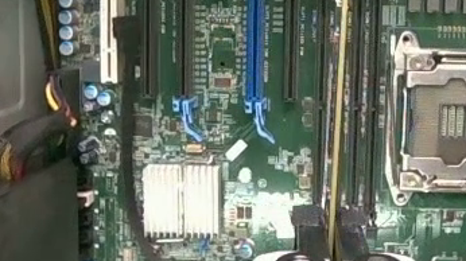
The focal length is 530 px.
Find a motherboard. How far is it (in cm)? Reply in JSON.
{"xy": [387, 45], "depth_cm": 30.9}
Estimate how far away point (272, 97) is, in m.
0.313
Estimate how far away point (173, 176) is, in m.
0.309
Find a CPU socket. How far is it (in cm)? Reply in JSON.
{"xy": [450, 115], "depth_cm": 31.0}
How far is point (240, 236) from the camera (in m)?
0.319
